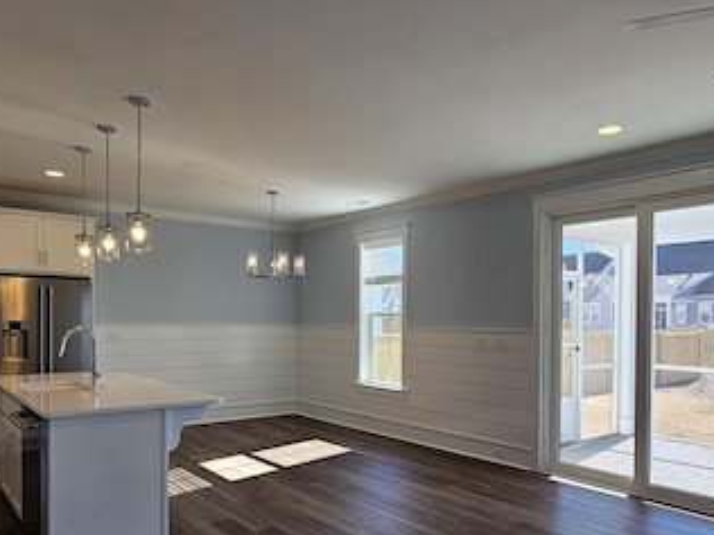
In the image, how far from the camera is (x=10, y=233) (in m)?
5.59

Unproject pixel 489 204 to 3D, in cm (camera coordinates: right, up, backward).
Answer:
(128, 58, -583)

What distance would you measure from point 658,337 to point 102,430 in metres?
3.99

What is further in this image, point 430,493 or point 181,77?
point 430,493

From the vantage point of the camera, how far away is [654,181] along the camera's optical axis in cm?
460

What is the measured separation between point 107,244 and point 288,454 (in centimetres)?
287

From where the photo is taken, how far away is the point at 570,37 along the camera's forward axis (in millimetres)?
2813

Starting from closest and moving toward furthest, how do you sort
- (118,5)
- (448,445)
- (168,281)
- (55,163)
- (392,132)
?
(118,5), (392,132), (55,163), (448,445), (168,281)

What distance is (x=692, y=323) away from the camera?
4.37 metres

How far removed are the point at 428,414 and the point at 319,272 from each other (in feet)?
8.57

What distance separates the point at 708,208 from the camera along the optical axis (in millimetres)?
4375

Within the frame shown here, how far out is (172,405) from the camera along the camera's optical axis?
3232 millimetres

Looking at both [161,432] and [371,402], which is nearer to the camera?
[161,432]

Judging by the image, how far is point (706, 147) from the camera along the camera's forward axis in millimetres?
4348

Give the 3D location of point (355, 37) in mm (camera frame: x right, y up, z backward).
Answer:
(-11, 1041, -2819)

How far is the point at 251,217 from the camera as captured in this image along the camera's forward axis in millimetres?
7687

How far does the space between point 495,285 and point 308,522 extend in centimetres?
292

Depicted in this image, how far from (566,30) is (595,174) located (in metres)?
2.49

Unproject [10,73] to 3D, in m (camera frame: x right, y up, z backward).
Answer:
(-1.88, 1.03, -3.24)

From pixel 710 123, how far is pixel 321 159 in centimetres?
277

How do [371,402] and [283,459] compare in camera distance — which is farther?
[371,402]

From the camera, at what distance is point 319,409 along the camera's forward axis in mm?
7714

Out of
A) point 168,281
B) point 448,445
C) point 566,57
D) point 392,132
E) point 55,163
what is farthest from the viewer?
point 168,281
